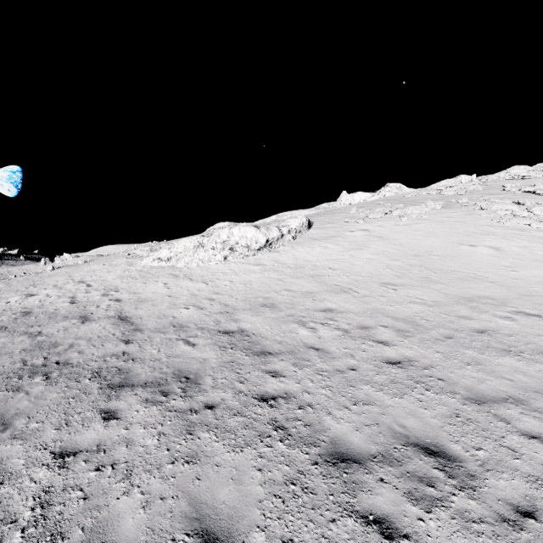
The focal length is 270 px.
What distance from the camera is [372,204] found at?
3369cm

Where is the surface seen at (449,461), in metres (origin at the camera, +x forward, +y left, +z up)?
(5.04, -3.30, -3.53)

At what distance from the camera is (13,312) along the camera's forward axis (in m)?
14.9

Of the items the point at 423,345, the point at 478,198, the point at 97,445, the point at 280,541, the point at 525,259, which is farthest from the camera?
the point at 478,198

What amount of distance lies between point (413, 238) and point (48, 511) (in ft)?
73.8

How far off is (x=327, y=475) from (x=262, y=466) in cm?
115

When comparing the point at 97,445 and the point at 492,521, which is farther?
the point at 97,445

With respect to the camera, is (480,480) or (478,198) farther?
(478,198)

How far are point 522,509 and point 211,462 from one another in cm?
507

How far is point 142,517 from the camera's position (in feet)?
13.5

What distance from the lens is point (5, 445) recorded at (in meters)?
5.43

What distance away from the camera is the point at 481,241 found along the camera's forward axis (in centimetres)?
1856

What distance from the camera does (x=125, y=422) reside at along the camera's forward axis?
602 cm

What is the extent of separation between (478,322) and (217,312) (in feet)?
34.8

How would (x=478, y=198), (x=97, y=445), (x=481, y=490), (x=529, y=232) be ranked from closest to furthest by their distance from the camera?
(x=481, y=490)
(x=97, y=445)
(x=529, y=232)
(x=478, y=198)

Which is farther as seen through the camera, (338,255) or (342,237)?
(342,237)

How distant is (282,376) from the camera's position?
764 centimetres

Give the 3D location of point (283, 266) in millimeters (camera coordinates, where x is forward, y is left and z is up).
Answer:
(18719, -848, 322)

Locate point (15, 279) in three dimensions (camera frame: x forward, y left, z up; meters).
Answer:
(26.36, 24.84, -0.78)

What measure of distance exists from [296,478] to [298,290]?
10.2m

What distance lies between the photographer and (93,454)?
205 inches

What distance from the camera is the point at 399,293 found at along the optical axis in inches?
520

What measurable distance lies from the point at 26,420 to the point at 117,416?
6.56 feet
